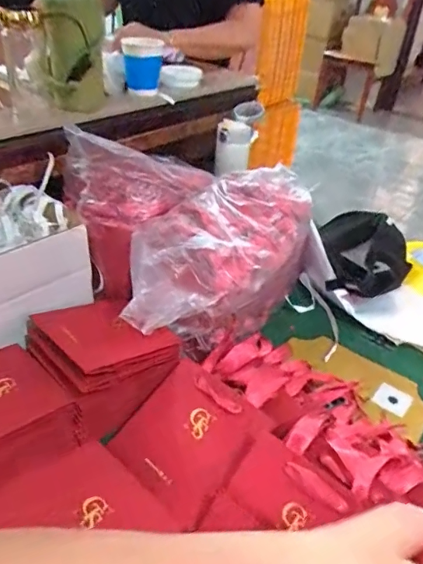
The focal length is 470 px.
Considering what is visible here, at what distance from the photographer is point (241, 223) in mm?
638

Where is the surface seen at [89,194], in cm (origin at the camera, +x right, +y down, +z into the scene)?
(-16.7, -11.9, 63.7)

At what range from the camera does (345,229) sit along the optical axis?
2.790ft

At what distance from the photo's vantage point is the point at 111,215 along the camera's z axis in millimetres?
647

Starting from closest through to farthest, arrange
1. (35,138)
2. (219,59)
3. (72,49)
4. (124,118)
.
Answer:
(72,49) < (35,138) < (124,118) < (219,59)

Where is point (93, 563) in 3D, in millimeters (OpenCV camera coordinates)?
(-73, 173, 284)

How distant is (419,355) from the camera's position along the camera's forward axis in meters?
0.678

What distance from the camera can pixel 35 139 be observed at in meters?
0.647

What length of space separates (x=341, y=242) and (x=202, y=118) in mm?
346

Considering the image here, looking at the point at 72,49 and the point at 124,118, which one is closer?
the point at 72,49

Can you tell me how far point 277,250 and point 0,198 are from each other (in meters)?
0.390

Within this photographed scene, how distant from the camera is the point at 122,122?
2.456ft

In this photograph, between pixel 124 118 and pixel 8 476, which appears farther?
pixel 124 118

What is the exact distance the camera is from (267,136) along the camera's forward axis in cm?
181.1

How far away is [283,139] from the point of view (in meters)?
1.935

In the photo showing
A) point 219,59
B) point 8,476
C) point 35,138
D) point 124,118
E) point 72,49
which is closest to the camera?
point 8,476

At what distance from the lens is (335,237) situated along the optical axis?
0.853 m

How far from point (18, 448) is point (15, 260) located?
0.230m

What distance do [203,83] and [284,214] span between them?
16.26 inches

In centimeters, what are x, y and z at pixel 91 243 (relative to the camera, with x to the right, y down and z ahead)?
(-17.0, -5.4, 66.0)

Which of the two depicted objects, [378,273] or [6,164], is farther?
[378,273]

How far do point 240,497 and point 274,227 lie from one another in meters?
0.348

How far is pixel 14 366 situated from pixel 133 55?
555mm
